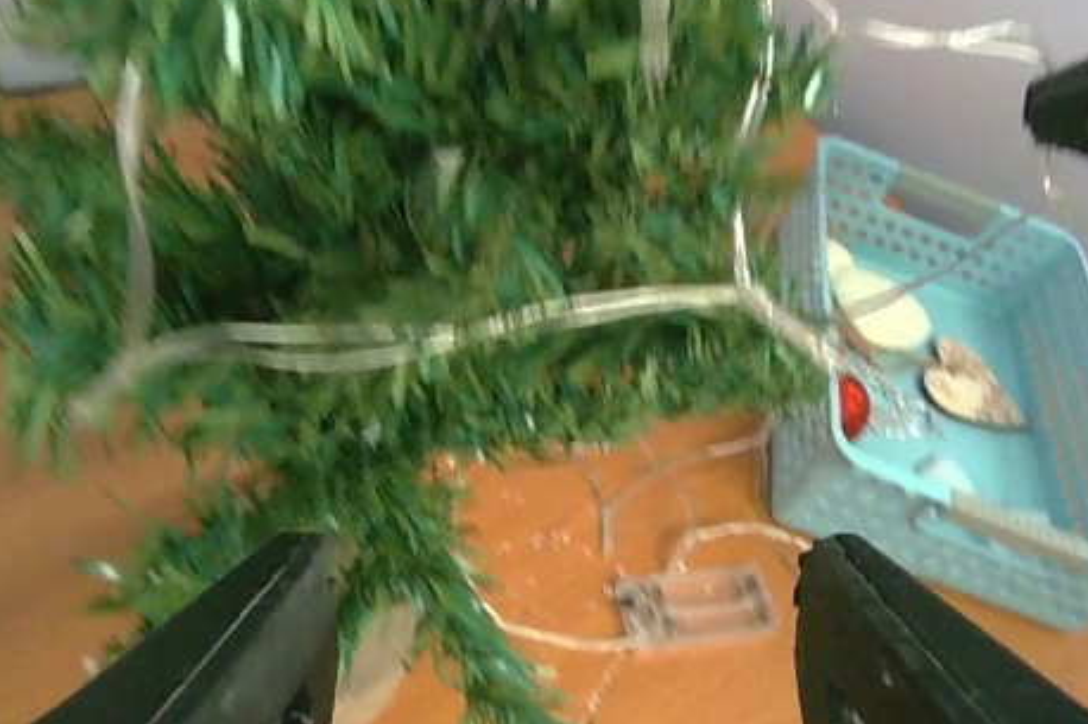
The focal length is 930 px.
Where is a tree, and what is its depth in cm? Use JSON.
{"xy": [464, 96], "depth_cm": 18.1}
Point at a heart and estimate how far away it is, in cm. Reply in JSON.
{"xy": [960, 383], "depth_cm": 63.5}
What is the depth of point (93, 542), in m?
0.386
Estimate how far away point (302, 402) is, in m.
0.214
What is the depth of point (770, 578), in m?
0.484
